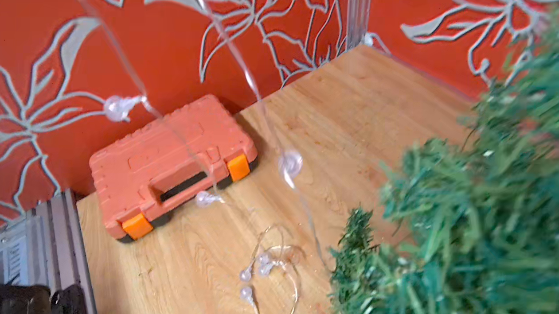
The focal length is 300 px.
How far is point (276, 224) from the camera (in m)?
0.471
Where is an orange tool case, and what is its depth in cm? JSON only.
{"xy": [148, 174], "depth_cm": 50.5}
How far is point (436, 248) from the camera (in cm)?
10.9
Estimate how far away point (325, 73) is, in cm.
66.9
